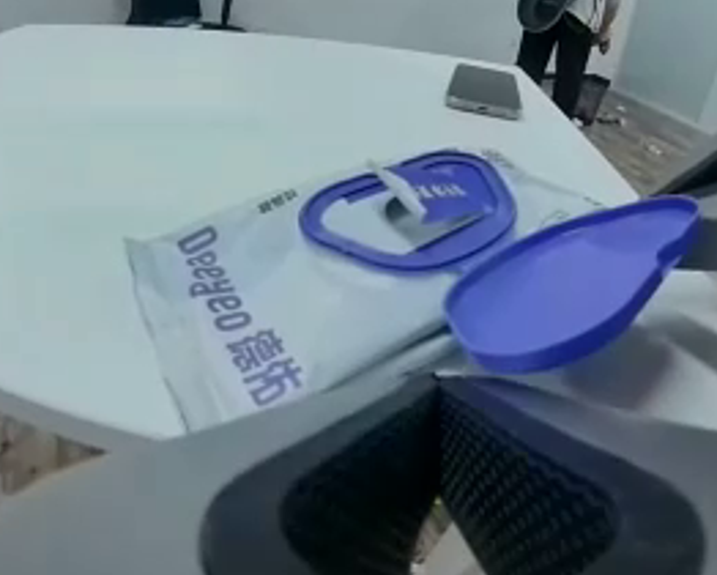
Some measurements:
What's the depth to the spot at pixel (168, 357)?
about 13.4 centimeters
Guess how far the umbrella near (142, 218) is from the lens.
umbrella not visible
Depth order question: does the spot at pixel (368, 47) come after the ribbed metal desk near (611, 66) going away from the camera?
no ribbed metal desk in this image
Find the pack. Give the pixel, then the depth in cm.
(264, 280), 15.9 centimeters
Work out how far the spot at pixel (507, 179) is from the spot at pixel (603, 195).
about 9.9 centimeters
